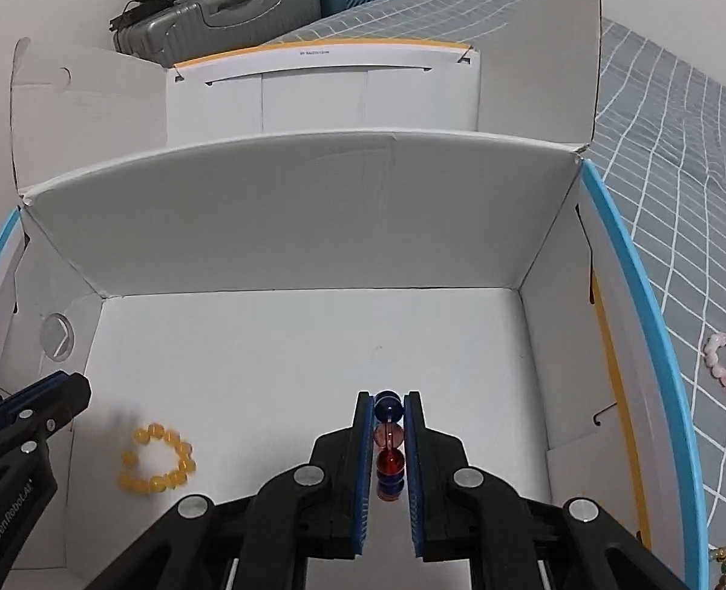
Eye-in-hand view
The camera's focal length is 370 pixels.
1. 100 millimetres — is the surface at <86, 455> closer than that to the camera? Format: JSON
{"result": false}
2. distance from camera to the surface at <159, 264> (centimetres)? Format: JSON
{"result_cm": 22.5}
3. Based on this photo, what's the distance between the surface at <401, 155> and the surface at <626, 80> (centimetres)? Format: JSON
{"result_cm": 74.0}
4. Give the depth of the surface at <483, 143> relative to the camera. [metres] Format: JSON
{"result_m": 0.152}
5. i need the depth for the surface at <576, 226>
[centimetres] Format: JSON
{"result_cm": 15.8}
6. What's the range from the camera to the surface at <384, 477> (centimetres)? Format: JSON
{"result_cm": 10.9}
